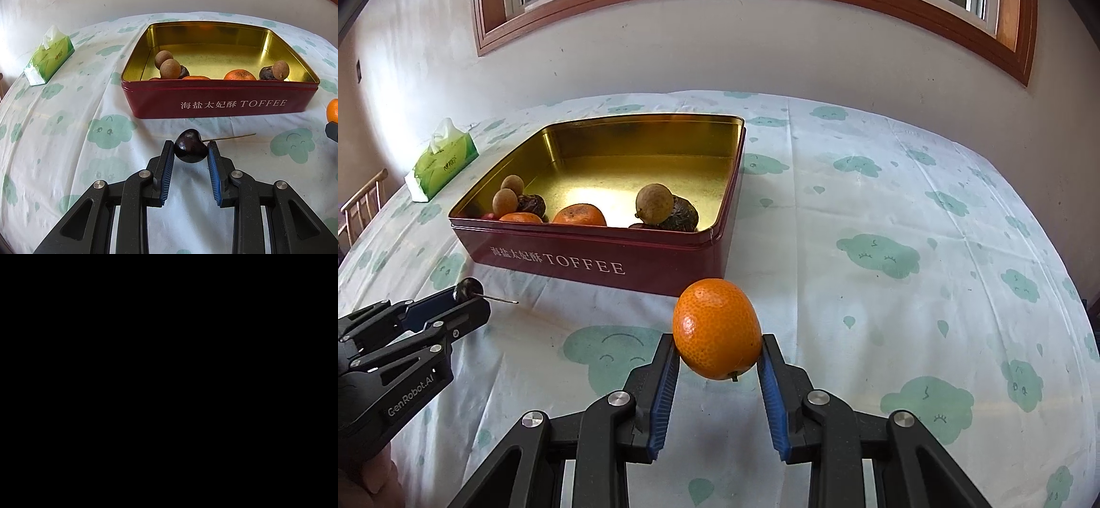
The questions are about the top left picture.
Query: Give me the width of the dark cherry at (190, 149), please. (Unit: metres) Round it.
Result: 0.02 m
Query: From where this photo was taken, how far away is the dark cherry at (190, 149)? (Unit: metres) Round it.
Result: 0.11 m
